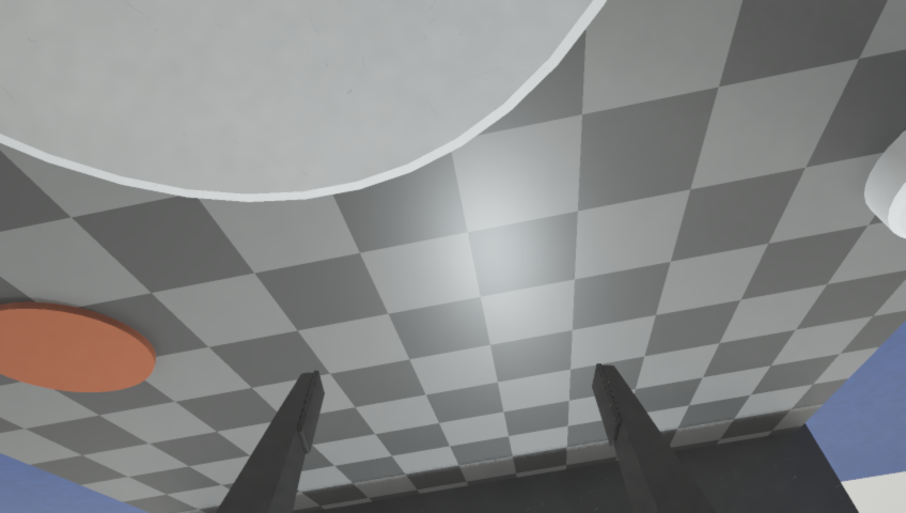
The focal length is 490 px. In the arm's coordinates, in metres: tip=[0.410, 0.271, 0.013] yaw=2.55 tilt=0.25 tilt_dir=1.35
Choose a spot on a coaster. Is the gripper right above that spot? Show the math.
Coaster: pixel (71, 348)
Spot straight below the gripper: (426, 131)
Gap right in the picture ~ -0.199 m
Gap up in the picture ~ -0.116 m
Picture right, in the arm's axes = (cos(yaw), sin(yaw)) = (cos(2.55), sin(2.55)) = (-0.830, 0.558)
Picture up, in the arm's axes = (-sin(yaw), cos(yaw)) = (-0.558, -0.830)
Move = gap right * picture right + gap up * picture up = -0.199 * (-0.830, 0.558) + (-0.116) * (-0.558, -0.830) = (0.230, -0.015) m
New position = tip + move = (0.410, 0.271) + (0.230, -0.015) = (0.640, 0.256) m
Length of the move = sqrt(0.230**2 + (-0.015)**2) = 0.230 m
Lined up (within 0.02 m)? 0.230 >= 0.02, so no
